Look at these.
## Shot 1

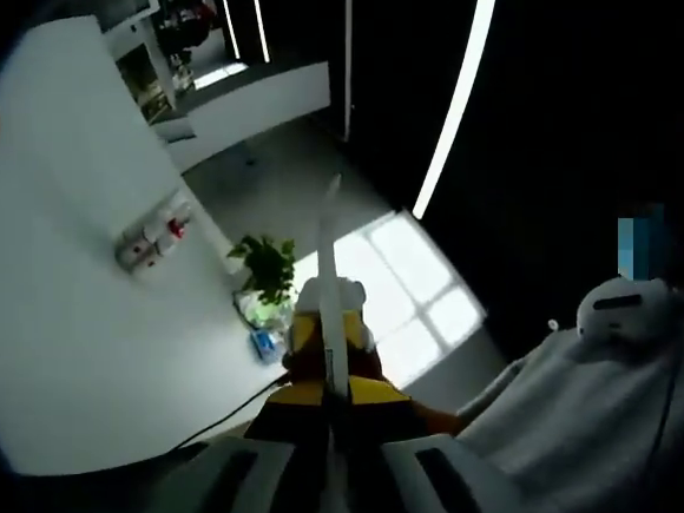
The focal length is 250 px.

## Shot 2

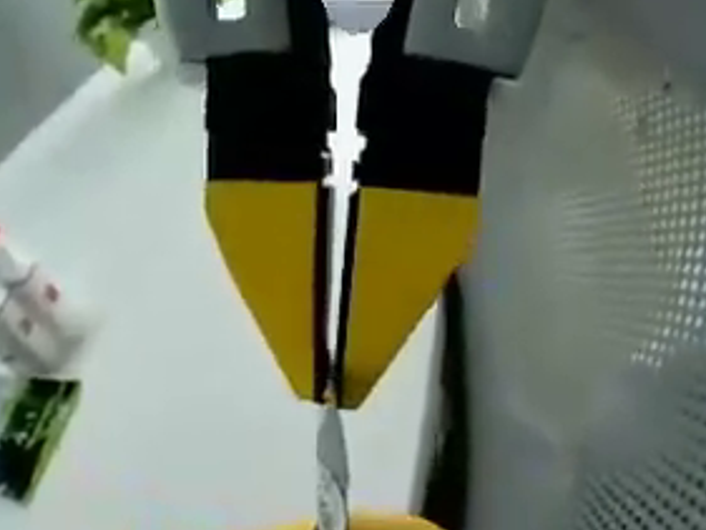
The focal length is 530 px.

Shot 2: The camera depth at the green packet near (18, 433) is 1.2 ft.
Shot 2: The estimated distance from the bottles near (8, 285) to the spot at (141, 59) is 3.7 ft.
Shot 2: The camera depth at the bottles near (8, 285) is 1.2 ft.
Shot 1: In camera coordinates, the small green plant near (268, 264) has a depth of 3.9 ft.
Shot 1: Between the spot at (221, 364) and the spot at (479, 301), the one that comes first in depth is the spot at (221, 364).
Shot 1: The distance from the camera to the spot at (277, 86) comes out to 7.6 ft.
